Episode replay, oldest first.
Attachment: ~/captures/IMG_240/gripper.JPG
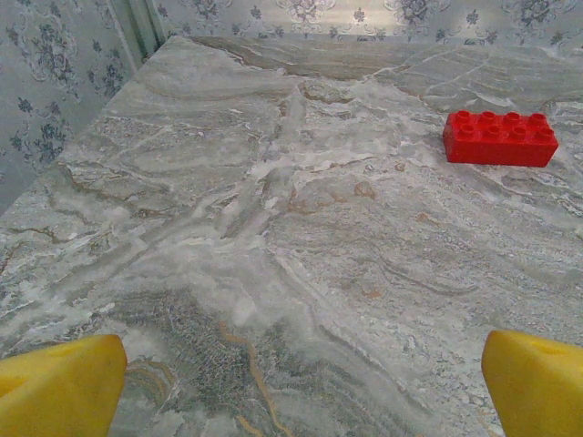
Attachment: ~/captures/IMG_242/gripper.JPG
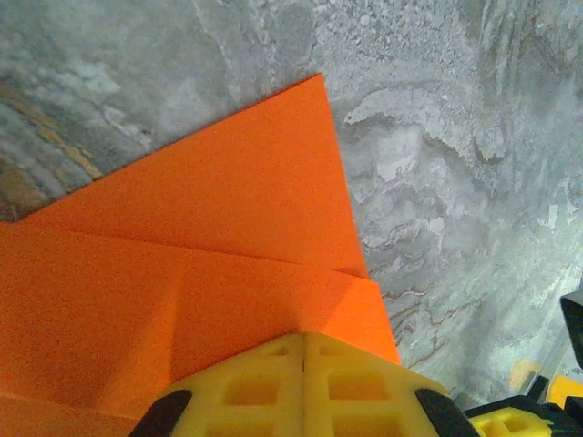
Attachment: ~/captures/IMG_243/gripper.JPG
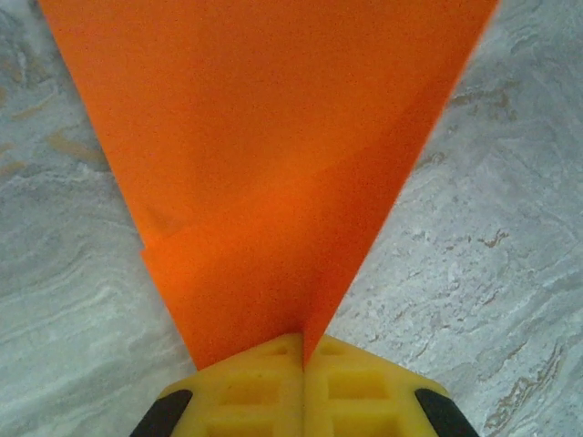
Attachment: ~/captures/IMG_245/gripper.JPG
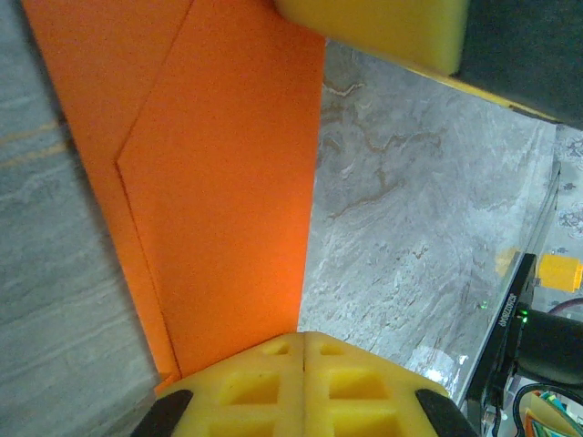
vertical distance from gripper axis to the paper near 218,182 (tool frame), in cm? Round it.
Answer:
Shift 5cm up to line up.
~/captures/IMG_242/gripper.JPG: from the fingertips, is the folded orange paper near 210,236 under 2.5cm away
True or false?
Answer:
False
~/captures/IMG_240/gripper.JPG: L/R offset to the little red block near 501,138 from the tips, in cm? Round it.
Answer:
Approximately 13cm right.
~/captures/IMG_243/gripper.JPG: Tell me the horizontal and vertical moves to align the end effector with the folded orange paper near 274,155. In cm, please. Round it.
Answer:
Correction is 1cm left and 5cm up.
